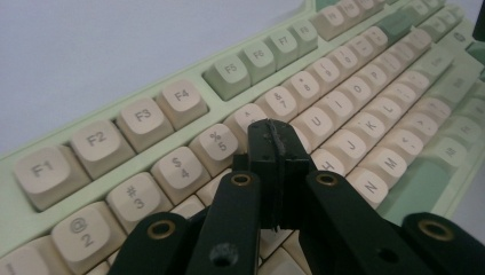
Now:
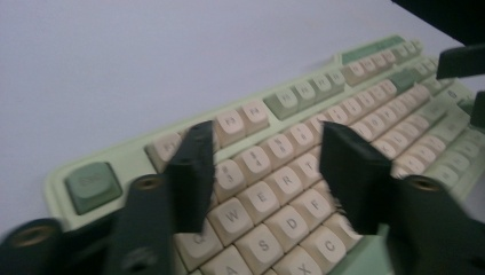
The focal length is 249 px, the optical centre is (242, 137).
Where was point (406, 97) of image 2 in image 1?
[400, 48]
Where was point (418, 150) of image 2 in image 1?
[414, 121]
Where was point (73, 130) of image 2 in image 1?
out of view
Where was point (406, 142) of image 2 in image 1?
[399, 111]
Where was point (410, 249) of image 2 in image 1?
on the gripper
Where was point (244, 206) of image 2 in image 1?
hidden
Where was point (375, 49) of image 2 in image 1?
out of view
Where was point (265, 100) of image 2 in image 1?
[204, 74]
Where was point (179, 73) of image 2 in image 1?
[102, 47]
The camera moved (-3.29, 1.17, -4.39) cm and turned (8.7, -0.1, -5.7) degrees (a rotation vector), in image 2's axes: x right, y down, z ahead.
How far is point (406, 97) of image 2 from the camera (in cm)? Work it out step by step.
Same point in image 1: (400, 48)
Lens distortion: small
Corrected for the turn = (400, 48) rotated by (-8.7, 0.1, 5.7) degrees = (401, 104)
Shift in y = 104 - 97 = 7 px, too small to triangulate
Estimated depth ~ 21.3 cm
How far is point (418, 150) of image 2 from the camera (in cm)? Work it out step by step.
Same point in image 1: (414, 121)
Lens distortion: small
Corrected for the turn = (414, 121) rotated by (-8.7, 0.1, 5.7) degrees = (415, 176)
Shift in y = 176 - 150 = 26 px
Pixels from centre = 176 - 137 = 39 px
Depth = (focal length * move down - pixels from centre * move ahead) / shift = (249 * 1.17 - 39 * (-4.39)) / 26 = (291.33 - (-171.21)) / 26 = 462.54 / 26 = 17.8 cm
